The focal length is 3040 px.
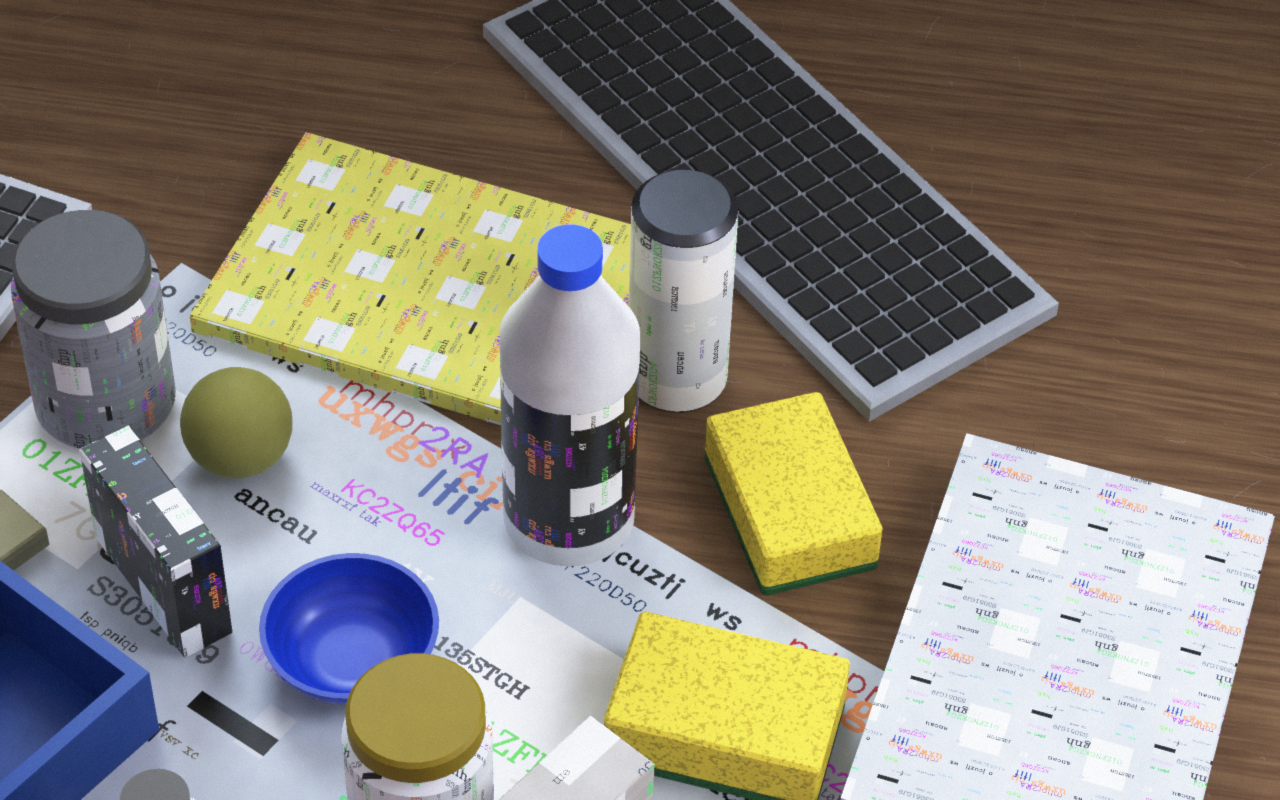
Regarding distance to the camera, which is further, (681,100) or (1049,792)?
(681,100)

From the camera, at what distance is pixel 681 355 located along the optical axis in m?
1.55

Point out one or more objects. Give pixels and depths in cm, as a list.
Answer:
- box (157, 541): 143.7 cm
- book (389, 273): 163.1 cm

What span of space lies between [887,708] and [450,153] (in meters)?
0.46

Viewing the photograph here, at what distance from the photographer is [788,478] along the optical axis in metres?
1.52

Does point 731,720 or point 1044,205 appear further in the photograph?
point 1044,205

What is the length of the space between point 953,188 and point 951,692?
37.1 cm

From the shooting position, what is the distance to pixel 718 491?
5.104ft

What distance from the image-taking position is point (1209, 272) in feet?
5.46

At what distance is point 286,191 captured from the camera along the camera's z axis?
1669 millimetres

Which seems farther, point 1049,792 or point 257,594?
point 257,594

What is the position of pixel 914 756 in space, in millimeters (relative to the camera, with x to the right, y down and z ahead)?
(128, 166, 1412)

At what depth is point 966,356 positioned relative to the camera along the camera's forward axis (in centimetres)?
160.6

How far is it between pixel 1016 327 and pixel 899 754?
301mm

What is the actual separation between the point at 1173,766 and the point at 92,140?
707mm

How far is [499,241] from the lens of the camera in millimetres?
1648

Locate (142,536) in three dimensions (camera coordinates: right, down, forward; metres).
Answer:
(-0.236, 0.065, 1.443)

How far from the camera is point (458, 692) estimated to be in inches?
53.07
